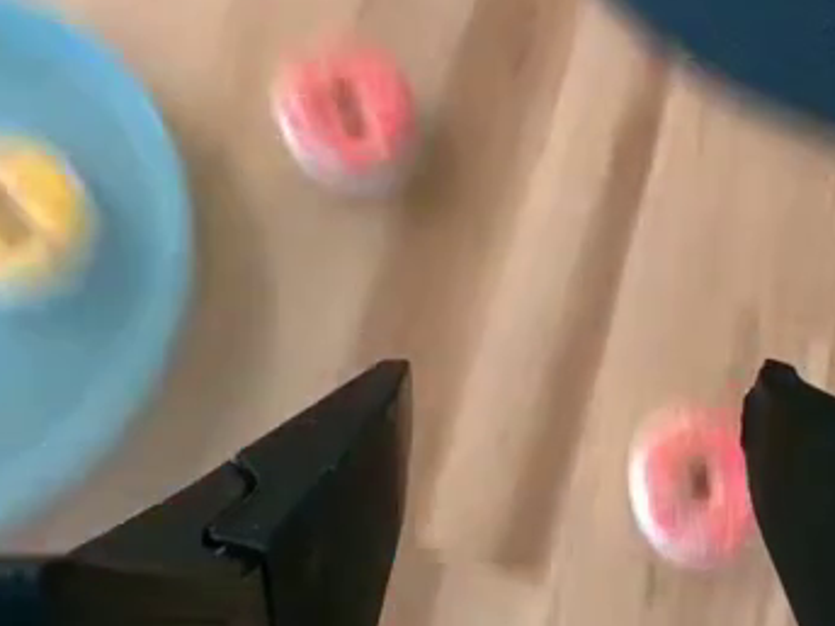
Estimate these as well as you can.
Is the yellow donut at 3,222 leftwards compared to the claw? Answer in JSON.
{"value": true}
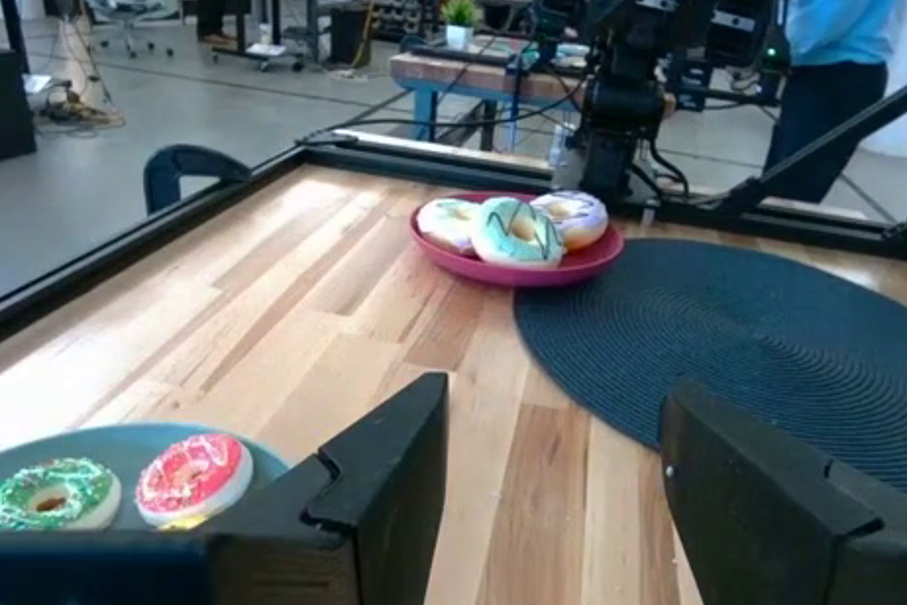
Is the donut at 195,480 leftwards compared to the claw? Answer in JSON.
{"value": true}
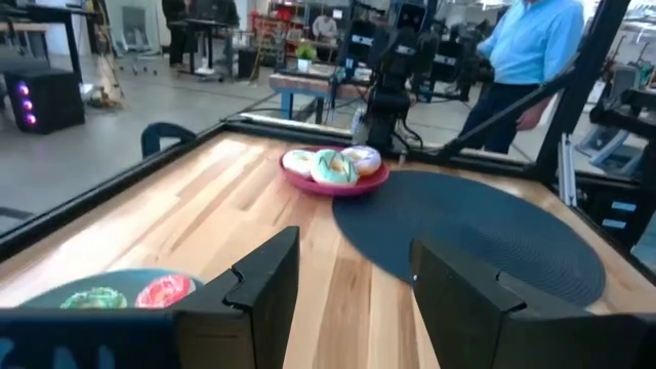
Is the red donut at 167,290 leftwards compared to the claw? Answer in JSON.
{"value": true}
